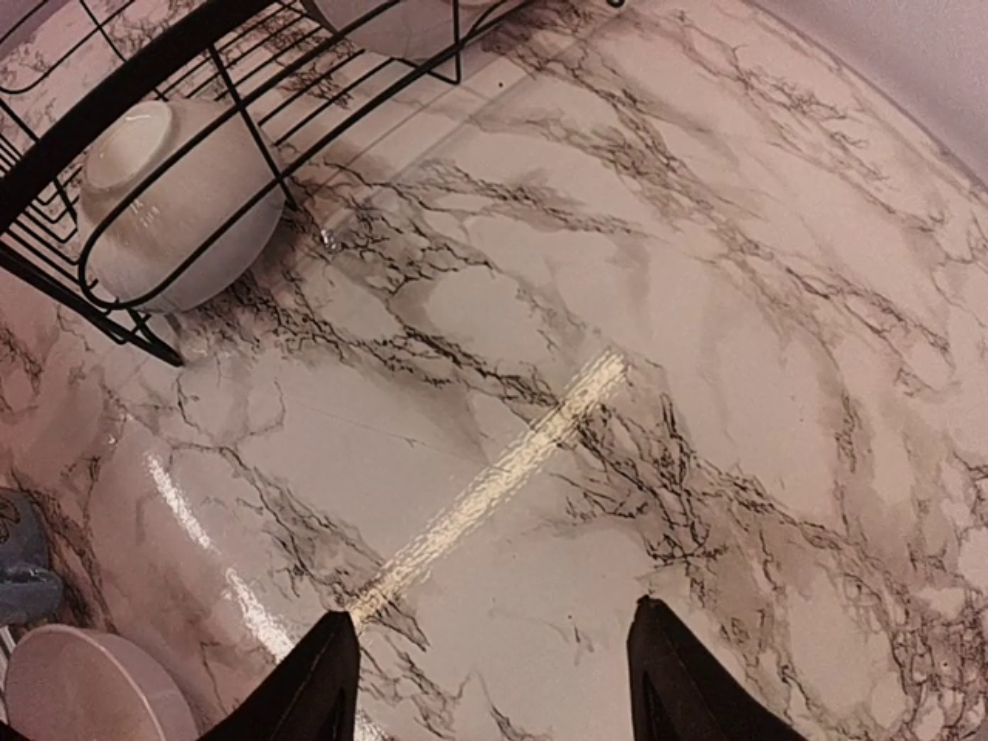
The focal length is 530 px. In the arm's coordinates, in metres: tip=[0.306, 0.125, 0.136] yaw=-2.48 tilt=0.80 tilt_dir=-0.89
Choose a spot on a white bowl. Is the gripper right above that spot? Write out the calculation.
White bowl: pixel (173, 216)
Going straight down, the gripper lands at: (495, 586)
Offset right in the picture ~ -0.136 m
Offset up in the picture ~ 0.145 m
Picture right, in the arm's axes = (cos(yaw), sin(yaw)) = (cos(-2.48), sin(-2.48)) = (-0.789, -0.614)
Picture up, in the arm's axes = (-sin(yaw), cos(yaw)) = (0.614, -0.789)
Move = offset right * picture right + offset up * picture up = -0.136 * (-0.789, -0.614) + 0.145 * (0.614, -0.789) = (0.196, -0.031) m
Target = tip + move = (0.306, 0.125) + (0.196, -0.031) = (0.502, 0.094) m
Distance to move = sqrt(0.196**2 + (-0.031)**2) = 0.198 m
Lined up (within 0.02 m)? 0.198 >= 0.02, so no
